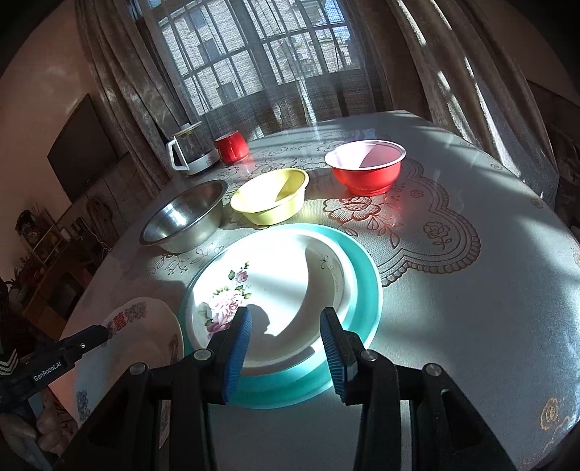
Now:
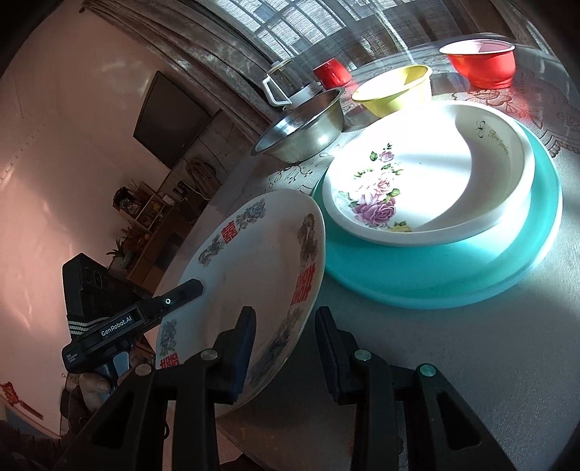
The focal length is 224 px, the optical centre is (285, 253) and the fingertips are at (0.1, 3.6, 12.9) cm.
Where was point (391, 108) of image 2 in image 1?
[261, 220]
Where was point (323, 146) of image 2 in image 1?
[200, 241]
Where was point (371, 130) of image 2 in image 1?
[235, 248]
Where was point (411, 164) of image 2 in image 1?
[258, 289]
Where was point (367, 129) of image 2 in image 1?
[233, 245]
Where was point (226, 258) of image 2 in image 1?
[119, 345]
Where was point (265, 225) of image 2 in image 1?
[146, 325]
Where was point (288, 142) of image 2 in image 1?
[168, 240]
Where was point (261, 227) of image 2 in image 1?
[143, 326]
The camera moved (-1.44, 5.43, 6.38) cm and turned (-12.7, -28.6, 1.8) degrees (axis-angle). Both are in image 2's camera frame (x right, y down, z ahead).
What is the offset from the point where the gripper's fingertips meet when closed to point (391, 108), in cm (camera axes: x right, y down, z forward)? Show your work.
In image 1: (261, 220)
Lens distortion: too large to triangulate
Estimated depth ≈ 19.0 cm
Right of the camera ≈ 11.9 cm
Down from the camera ≈ -16.2 cm
From the fingertips = (right, down, depth) − fingertips = (11.9, -16.2, 19.0) − (0.1, 3.6, 12.9) = (11.8, -19.8, 6.1) cm
If I closed now, would that point be between the fingertips? no
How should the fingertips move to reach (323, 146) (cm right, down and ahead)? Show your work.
In image 1: (200, 241)
Lens distortion: too large to triangulate
Estimated depth ≈ 27.2 cm
Right of the camera ≈ 5.1 cm
Down from the camera ≈ -14.4 cm
From the fingertips = (right, down, depth) − fingertips = (5.1, -14.4, 27.2) − (0.1, 3.6, 12.9) = (5.0, -18.0, 14.3) cm
If I closed now, would that point be between the fingertips? no
